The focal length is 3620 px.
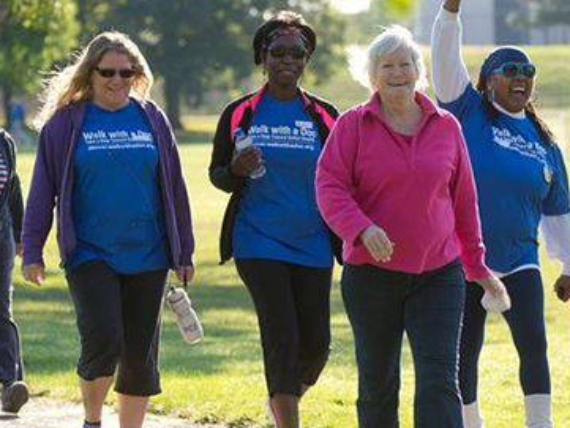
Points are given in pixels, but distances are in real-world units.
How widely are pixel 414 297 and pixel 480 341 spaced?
2645 millimetres

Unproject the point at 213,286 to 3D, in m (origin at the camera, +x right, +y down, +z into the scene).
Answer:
(-0.91, 0.93, 46.42)

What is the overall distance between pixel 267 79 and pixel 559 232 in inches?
58.8

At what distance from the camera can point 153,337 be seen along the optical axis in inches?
643

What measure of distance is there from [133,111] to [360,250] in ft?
10.1

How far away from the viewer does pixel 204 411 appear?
815 inches

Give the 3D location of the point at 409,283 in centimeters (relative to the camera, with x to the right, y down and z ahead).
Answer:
(46, 26, 1346)

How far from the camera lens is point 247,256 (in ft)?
51.9

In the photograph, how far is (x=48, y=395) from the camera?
876 inches

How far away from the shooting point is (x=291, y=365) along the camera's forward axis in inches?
630

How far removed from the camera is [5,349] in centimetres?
2045

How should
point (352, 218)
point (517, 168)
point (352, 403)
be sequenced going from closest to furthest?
1. point (352, 218)
2. point (517, 168)
3. point (352, 403)

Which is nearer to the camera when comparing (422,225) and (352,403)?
(422,225)

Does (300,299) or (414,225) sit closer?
(414,225)

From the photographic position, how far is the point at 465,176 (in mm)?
13635

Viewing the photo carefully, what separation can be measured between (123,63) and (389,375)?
2.90 m

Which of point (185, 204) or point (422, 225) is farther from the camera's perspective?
point (185, 204)

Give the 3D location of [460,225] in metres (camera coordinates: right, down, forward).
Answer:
(0.67, 0.04, 13.75)

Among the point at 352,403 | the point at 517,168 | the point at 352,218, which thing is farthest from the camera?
the point at 352,403

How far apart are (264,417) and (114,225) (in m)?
4.64

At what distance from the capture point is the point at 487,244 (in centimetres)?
1576

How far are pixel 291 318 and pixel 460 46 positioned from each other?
146cm

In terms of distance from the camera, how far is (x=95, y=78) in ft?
52.5
